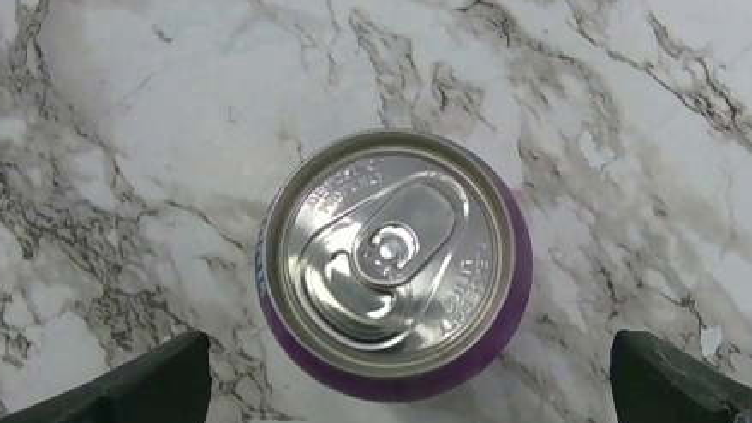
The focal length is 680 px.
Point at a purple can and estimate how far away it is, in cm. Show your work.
Location: (394, 261)
Edge pixels: (256, 266), (531, 266)
Size in pixels = 531 − 256 = 275 px
Physical size ≈ 6.1 cm
Distance from the camera = focal length × physical size ÷ size in pixels = 680 × 6.1 ÷ 275 = 15.1 cm
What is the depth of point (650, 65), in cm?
27.3
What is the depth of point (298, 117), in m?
0.27
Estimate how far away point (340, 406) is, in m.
0.25
